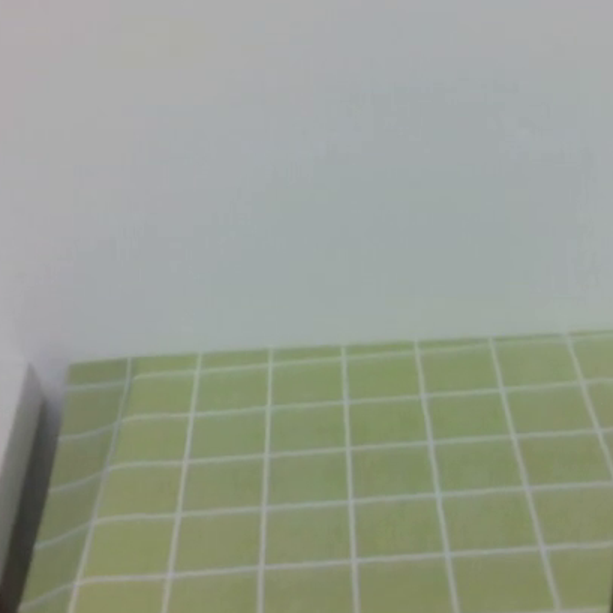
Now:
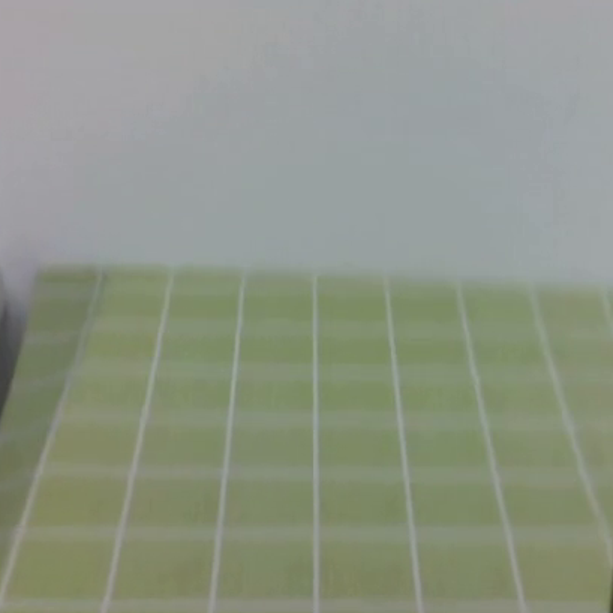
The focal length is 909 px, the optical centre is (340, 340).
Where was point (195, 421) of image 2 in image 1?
[228, 519]
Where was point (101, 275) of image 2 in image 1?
[130, 364]
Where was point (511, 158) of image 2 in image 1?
[529, 210]
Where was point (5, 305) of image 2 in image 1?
[42, 399]
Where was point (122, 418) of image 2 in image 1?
[155, 522]
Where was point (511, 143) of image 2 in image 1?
[526, 196]
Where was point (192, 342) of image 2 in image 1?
[222, 430]
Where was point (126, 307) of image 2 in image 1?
[156, 398]
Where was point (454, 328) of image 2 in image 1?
[488, 389]
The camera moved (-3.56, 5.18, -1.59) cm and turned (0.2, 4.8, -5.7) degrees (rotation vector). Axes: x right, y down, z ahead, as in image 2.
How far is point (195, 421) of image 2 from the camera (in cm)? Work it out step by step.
Same point in image 1: (228, 519)
Lens distortion: small
With the camera's turn undone = (228, 519) rotated by (-0.2, -4.8, 5.7) degrees = (132, 509)
Disparity in y = 509 - 421 = 88 px
Pixels from centre = 509 - 340 = 169 px
Depth = (focal length × move down - pixels from centre × move ahead) / disparity = (909 × 5.18 - 169 × (-1.59)) / 88 = (4708.62 - (-268.71)) / 88 = 4977.33 / 88 = 56.6 cm
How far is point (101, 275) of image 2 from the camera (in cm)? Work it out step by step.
Same point in image 1: (130, 364)
Lens distortion: small
With the camera's turn undone = (130, 364) rotated by (-0.2, -4.8, 5.7) degrees = (47, 342)
Disparity in y = 342 - 275 = 67 px
Pixels from centre = 342 - 340 = 2 px
Depth = (focal length × move down - pixels from centre × move ahead) / disparity = (909 × 5.18 - 2 × (-1.59)) / 67 = (4708.62 - (-3.18)) / 67 = 4711.8 / 67 = 70.3 cm
